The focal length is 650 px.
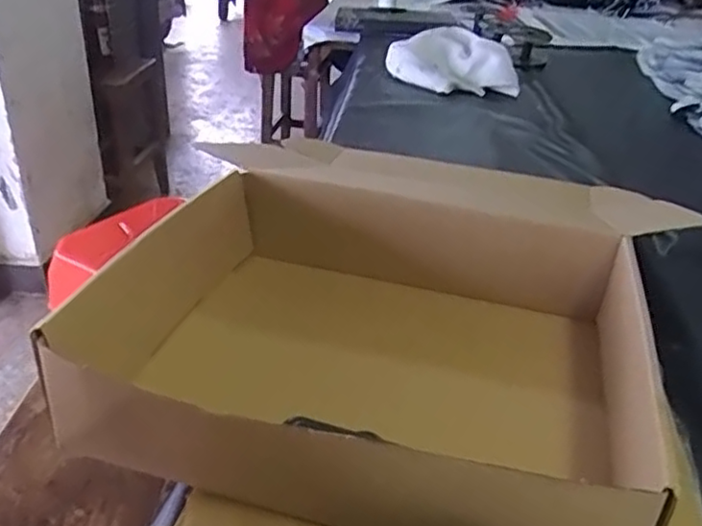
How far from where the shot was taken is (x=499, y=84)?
4.017 feet

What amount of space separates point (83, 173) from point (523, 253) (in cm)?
169.9

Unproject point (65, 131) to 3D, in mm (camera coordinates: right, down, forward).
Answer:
(-790, -363, 1806)

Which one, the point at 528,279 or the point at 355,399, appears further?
the point at 528,279

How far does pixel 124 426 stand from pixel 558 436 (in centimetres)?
27.5

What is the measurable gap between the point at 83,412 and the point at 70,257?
81.9 centimetres

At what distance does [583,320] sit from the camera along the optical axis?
21.35 inches

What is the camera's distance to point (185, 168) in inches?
103.45

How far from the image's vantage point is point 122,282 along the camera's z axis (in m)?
0.70

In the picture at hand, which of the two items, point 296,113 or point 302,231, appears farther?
point 296,113

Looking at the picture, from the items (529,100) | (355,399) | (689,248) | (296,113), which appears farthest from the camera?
(296,113)

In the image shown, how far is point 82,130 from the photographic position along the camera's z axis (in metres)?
1.91

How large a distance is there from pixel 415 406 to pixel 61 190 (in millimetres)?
1593

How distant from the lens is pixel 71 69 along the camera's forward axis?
1.83m

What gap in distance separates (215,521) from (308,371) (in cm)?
13.6

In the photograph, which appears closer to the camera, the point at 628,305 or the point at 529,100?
the point at 628,305

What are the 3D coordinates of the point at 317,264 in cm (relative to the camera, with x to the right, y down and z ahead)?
(-3.1, 0.1, 59.4)

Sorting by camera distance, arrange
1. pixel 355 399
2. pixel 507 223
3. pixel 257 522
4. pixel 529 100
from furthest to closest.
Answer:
pixel 529 100 → pixel 507 223 → pixel 355 399 → pixel 257 522

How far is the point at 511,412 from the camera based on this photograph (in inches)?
17.68

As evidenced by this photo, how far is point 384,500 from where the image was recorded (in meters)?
0.31

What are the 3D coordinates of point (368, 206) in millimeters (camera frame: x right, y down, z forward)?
(15, -49, 563)

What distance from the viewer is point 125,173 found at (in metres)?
2.18

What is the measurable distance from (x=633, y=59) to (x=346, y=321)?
1399 millimetres
